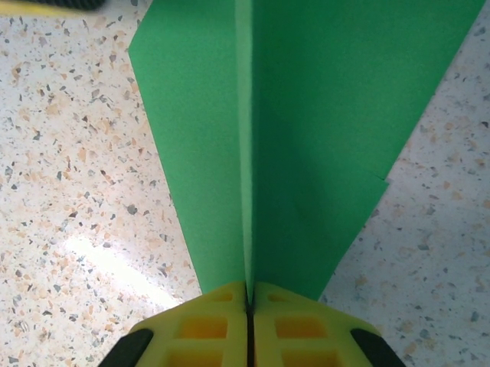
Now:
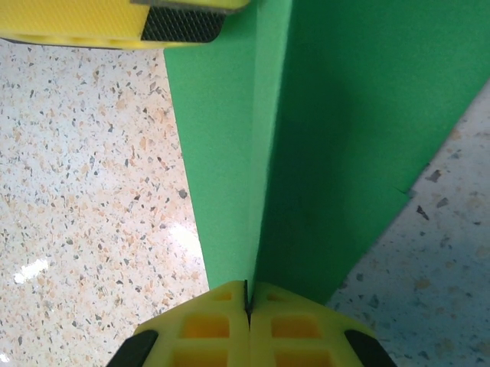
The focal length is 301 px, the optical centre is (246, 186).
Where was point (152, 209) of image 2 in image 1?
[94, 226]
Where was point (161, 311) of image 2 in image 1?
[103, 339]
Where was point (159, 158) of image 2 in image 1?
[103, 171]
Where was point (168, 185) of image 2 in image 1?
[114, 200]
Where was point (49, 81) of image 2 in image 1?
out of view
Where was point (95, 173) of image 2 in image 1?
[13, 186]
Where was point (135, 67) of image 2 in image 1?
[72, 70]
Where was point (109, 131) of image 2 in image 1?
[35, 138]
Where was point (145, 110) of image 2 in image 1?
[85, 118]
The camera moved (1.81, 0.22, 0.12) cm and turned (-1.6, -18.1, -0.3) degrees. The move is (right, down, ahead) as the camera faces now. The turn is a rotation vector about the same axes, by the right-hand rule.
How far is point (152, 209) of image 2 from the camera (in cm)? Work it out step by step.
Match in image 1: (94, 226)
Lens distortion: small
With the camera's turn undone = (94, 226) rotated by (1.6, 18.1, 0.3) degrees = (200, 213)
Parallax in x = 200 − 152 = 48 px
Pixels from centre = 200 − 246 = -46 px
Depth = (focal length × move right − pixels from centre × move ahead) / parallax = (301 × 1.81 − (-46) × 0.12) / 48 = (544.81 − (-5.52)) / 48 = 550.33 / 48 = 11.5 cm
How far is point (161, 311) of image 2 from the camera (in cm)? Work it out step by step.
Match in image 1: (103, 339)
Lens distortion: small
With the camera's turn undone = (103, 339) rotated by (1.6, 18.1, 0.3) degrees = (208, 315)
Parallax in x = 208 − 161 = 47 px
Pixels from centre = 208 − 246 = -38 px
Depth = (focal length × move right − pixels from centre × move ahead) / parallax = (301 × 1.81 − (-38) × 0.12) / 47 = (544.81 − (-4.56)) / 47 = 549.37 / 47 = 11.7 cm
